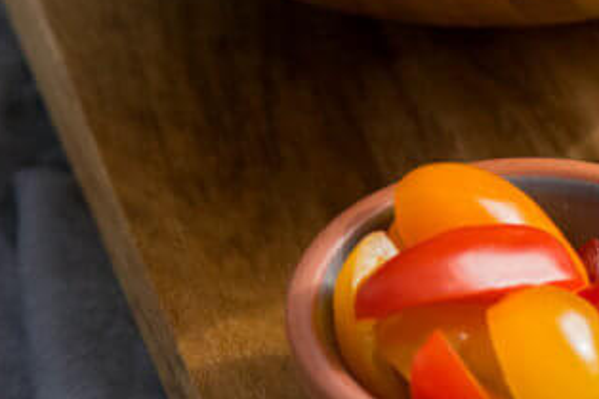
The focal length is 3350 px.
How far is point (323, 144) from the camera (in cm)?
63.6
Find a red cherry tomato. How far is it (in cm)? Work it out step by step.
Pixel: (468, 270)
Opposite edges: (355, 291), (571, 251)
Size in pixels = √((571 − 355)² + (291 − 251)²) = 220 px
Real size ≈ 3.5 cm
Depth = focal length × real size / size in pixels = 3350 × 3.5 / 220 = 53.3 cm
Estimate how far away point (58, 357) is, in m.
0.610
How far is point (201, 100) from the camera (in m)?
0.650
